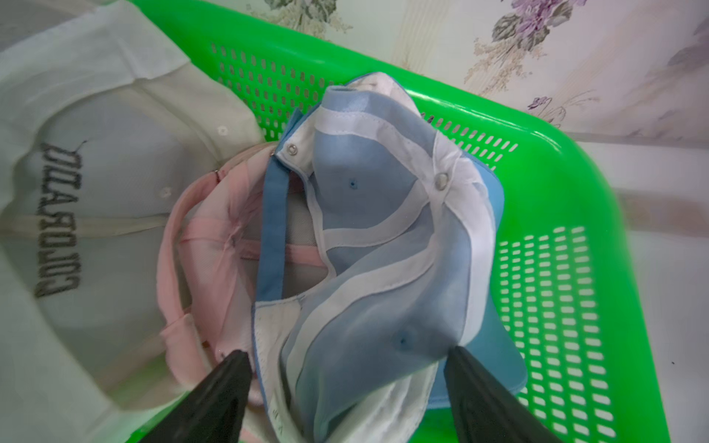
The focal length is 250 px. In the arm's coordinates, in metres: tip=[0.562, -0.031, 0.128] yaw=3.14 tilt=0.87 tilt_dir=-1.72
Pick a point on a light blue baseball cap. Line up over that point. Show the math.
Light blue baseball cap: pixel (383, 230)
Going straight down, the gripper lands at: (350, 359)
Offset right in the picture ≈ 0.027 m
Offset up in the picture ≈ 0.062 m
Picture right, in the arm's axes = (cos(yaw), sin(yaw)) = (cos(3.14), sin(3.14)) = (-1.000, 0.002)
Picture up, in the arm's axes = (-sin(yaw), cos(yaw)) = (-0.002, -1.000)
Move = offset right × picture right + offset up × picture up = 0.027 × (-1.000, 0.002) + 0.062 × (-0.002, -1.000) = (-0.027, -0.062) m
Target = tip + move = (0.562, -0.031) + (-0.027, -0.062) = (0.535, -0.093) m
Distance to move = √((-0.027)² + (-0.062)²) = 0.068 m
Lined up already (within 0.02 m)? 0.068 ≥ 0.02, so no
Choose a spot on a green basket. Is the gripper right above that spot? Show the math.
Green basket: pixel (575, 154)
Going straight down, the gripper lands at: (350, 359)
Offset right in the picture ≈ 0.180 m
Offset up in the picture ≈ 0.124 m
Picture right, in the arm's axes = (cos(yaw), sin(yaw)) = (cos(3.14), sin(3.14)) = (-1.000, 0.002)
Picture up, in the arm's axes = (-sin(yaw), cos(yaw)) = (-0.002, -1.000)
Move = offset right × picture right + offset up × picture up = 0.180 × (-1.000, 0.002) + 0.124 × (-0.002, -1.000) = (-0.180, -0.124) m
Target = tip + move = (0.562, -0.031) + (-0.180, -0.124) = (0.382, -0.155) m
Distance to move = √((-0.180)² + (-0.124)²) = 0.219 m
Lined up (within 0.02 m)? 0.219 ≥ 0.02, so no
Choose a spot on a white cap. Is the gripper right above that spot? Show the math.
White cap: pixel (96, 115)
Going straight down, the gripper lands at: (350, 359)
Offset right in the picture ≈ -0.138 m
Offset up in the picture ≈ 0.113 m
Picture right, in the arm's axes = (cos(yaw), sin(yaw)) = (cos(3.14), sin(3.14)) = (-1.000, 0.002)
Picture up, in the arm's axes = (-sin(yaw), cos(yaw)) = (-0.002, -1.000)
Move = offset right × picture right + offset up × picture up = -0.138 × (-1.000, 0.002) + 0.113 × (-0.002, -1.000) = (0.138, -0.113) m
Target = tip + move = (0.562, -0.031) + (0.138, -0.113) = (0.700, -0.144) m
Distance to move = √(0.138² + (-0.113)²) = 0.178 m
Lined up (within 0.02 m)? 0.178 ≥ 0.02, so no
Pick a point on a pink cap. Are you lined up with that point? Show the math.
Pink cap: pixel (206, 238)
Going straight down, the gripper lands at: (350, 359)
Offset right in the picture ≈ -0.079 m
Offset up in the picture ≈ 0.058 m
Picture right, in the arm's axes = (cos(yaw), sin(yaw)) = (cos(3.14), sin(3.14)) = (-1.000, 0.002)
Picture up, in the arm's axes = (-sin(yaw), cos(yaw)) = (-0.002, -1.000)
Move = offset right × picture right + offset up × picture up = -0.079 × (-1.000, 0.002) + 0.058 × (-0.002, -1.000) = (0.079, -0.058) m
Target = tip + move = (0.562, -0.031) + (0.079, -0.058) = (0.641, -0.089) m
Distance to move = √(0.079² + (-0.058)²) = 0.098 m
Lined up (within 0.02 m)? 0.098 ≥ 0.02, so no
